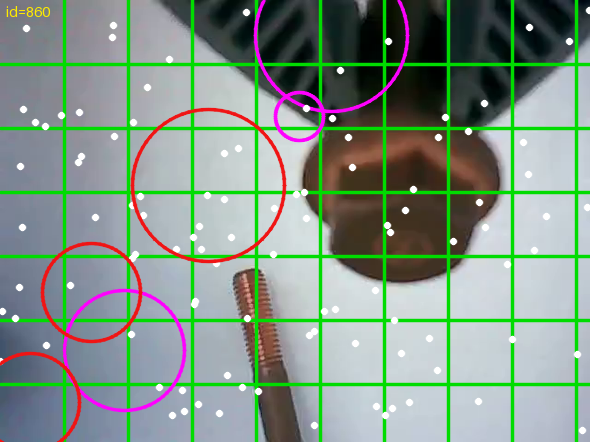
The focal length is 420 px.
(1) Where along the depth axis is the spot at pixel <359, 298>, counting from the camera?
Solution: 274mm or so.
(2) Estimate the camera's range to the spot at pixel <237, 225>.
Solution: It's roughly 260mm from the lens.
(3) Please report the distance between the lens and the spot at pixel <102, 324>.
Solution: Its depth is about 267mm.
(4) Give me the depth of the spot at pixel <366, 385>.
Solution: Roughly 286mm from the viewpoint.
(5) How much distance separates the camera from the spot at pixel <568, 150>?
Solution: Roughly 263mm from the viewpoint.
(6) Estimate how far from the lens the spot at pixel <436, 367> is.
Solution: 287mm.
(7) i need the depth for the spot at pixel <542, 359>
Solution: Looks like 291mm.
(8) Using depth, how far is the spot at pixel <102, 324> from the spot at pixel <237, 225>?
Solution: They're about 107mm apart.
